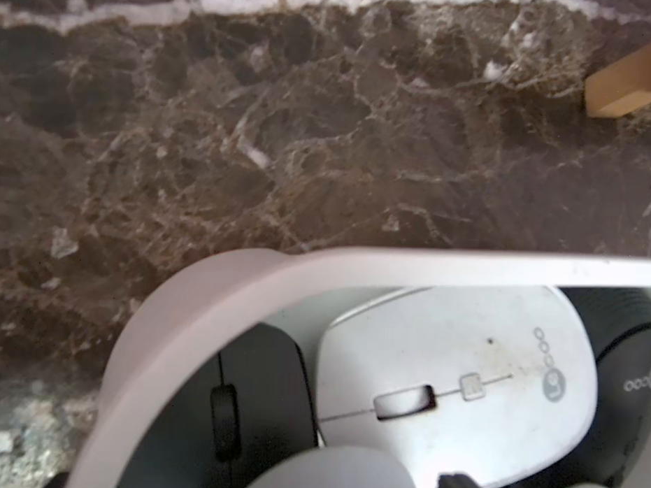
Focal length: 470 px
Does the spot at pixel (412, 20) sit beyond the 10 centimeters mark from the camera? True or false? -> True
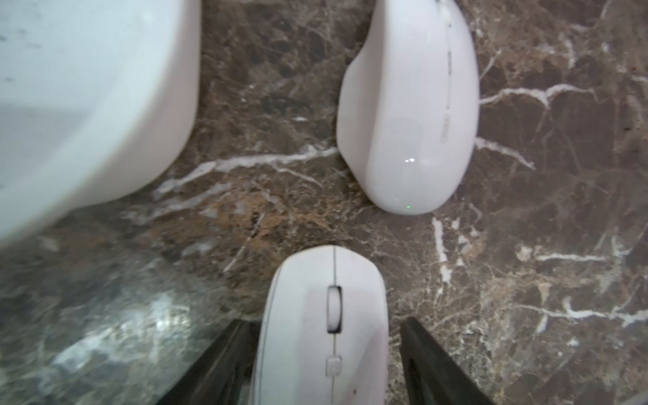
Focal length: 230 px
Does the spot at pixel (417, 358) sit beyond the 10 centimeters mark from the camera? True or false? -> False
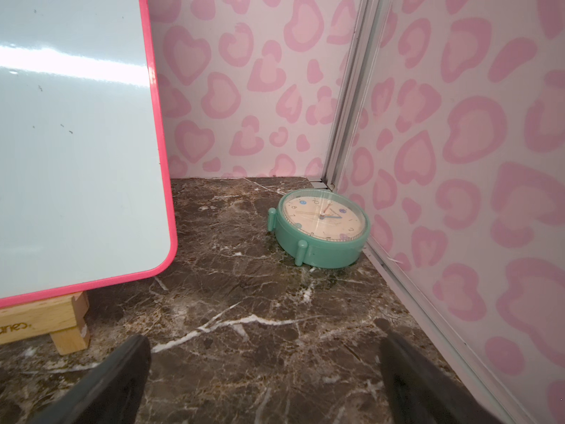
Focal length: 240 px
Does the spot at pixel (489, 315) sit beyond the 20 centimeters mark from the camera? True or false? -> True
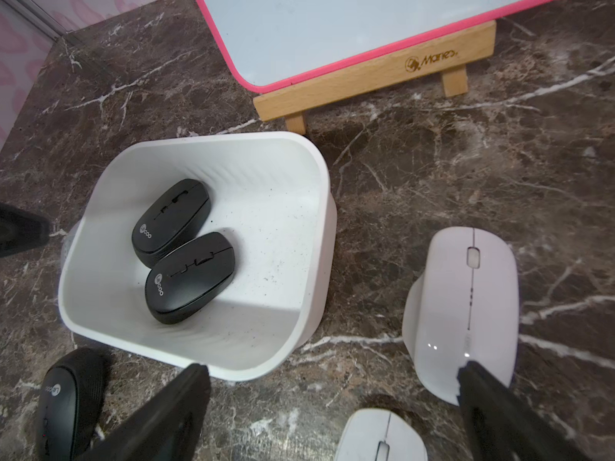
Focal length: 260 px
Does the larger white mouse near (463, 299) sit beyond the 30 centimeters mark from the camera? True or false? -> False
